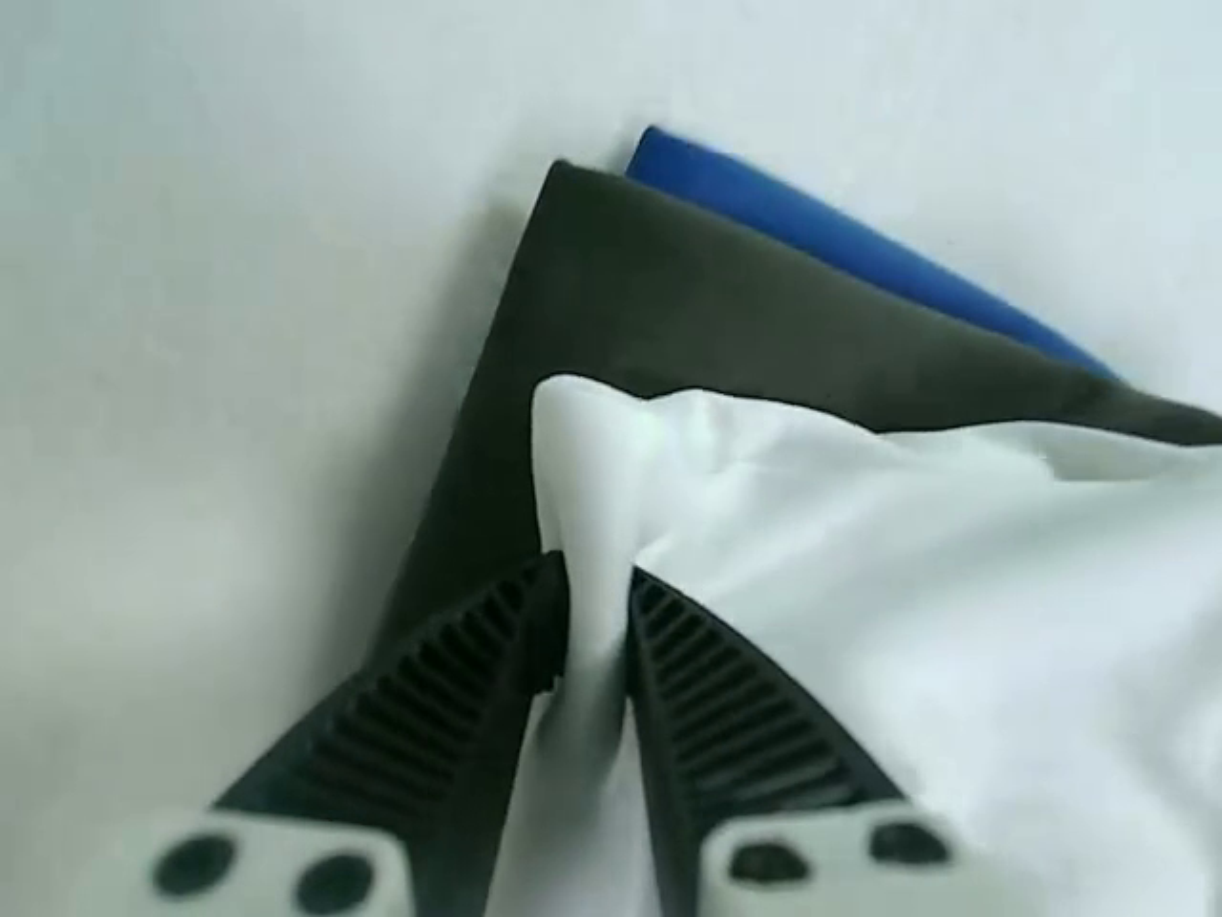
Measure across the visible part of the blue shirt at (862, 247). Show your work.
Real span ≈ 9.8 cm
Edges: (635, 148), (1060, 334)
Span in the image = √((1060 - 635)² + (334 - 148)²) = 464 px
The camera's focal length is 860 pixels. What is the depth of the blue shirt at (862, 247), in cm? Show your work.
Distance = focal length × real span / span in the image = 860 × 9.8 / 464 = 18.2 cm
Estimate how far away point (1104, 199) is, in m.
0.199
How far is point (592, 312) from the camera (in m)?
0.149
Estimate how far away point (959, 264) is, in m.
0.190
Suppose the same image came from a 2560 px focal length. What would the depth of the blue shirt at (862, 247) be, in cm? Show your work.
Distance = focal length × real span / span in the image = 2560 × 9.8 / 464 = 54.1 cm
